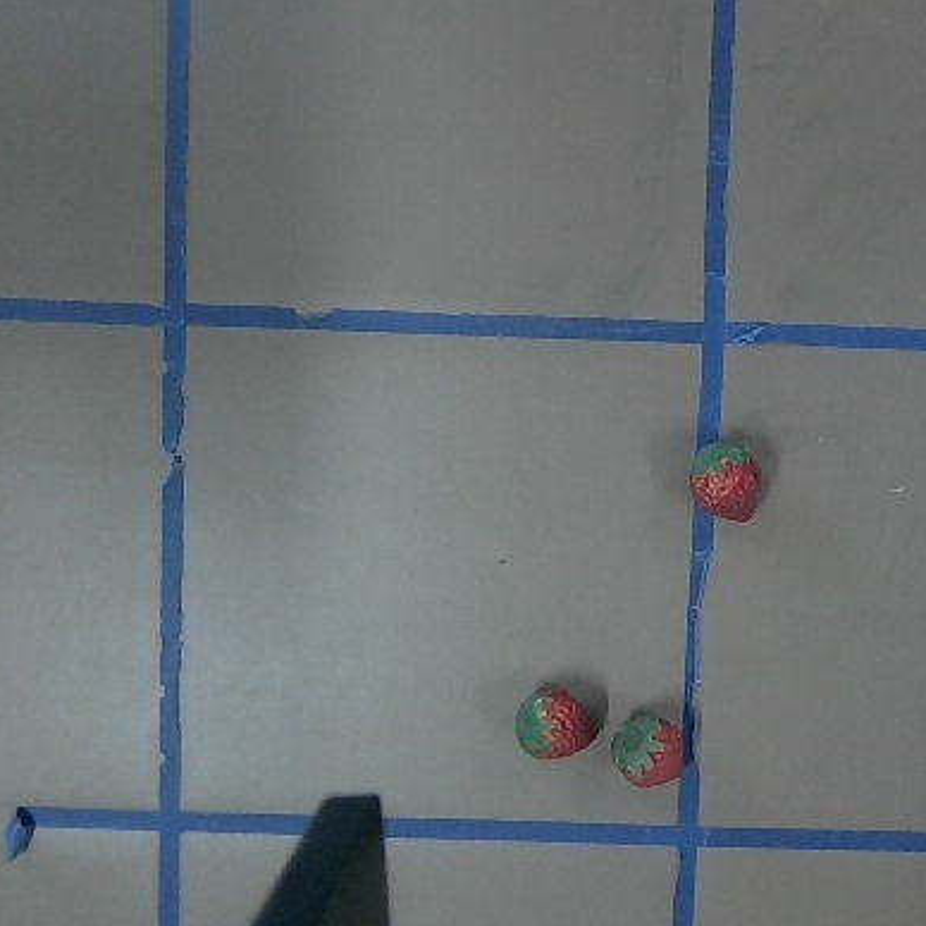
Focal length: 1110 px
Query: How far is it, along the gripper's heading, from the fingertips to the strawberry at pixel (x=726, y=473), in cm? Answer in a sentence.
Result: In the pointing direction, the distance still to close between the jaws and the strawberry at pixel (x=726, y=473) is 32.2 cm.
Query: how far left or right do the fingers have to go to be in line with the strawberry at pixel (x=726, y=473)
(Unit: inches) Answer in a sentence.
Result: The horizontal offset in the image from the tool tip to the strawberry at pixel (x=726, y=473) is 1.0 in right.
